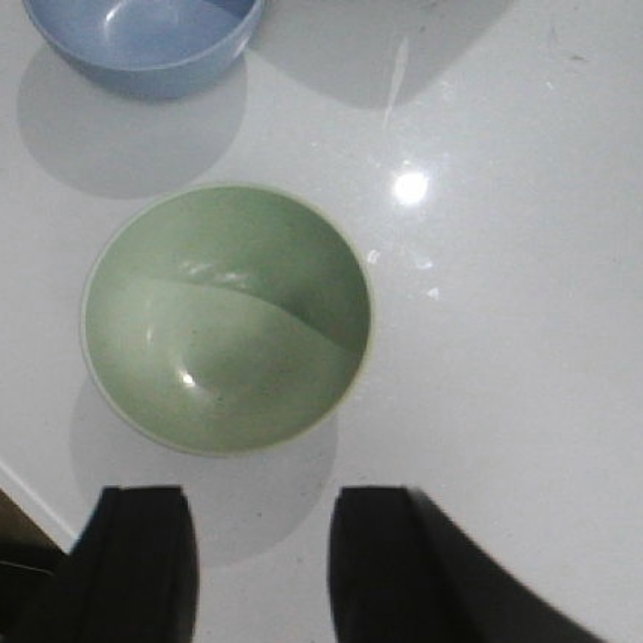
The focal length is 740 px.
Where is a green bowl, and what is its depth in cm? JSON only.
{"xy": [227, 299], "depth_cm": 39.2}
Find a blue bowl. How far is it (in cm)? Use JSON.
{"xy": [147, 48], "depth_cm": 45.2}
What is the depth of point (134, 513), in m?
0.104
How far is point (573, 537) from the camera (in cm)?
35.8
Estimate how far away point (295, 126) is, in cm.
43.4
